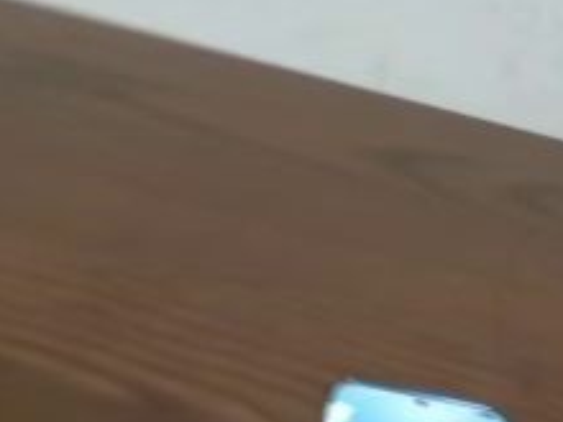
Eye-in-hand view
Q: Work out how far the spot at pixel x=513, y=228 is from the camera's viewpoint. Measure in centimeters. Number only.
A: 47.4
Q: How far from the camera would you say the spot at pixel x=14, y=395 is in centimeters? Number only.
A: 32.2
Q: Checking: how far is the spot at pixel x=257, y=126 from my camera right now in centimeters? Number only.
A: 53.1
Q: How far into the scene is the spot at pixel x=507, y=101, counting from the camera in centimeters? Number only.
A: 58.3
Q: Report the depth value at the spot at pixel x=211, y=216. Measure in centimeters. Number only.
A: 44.0
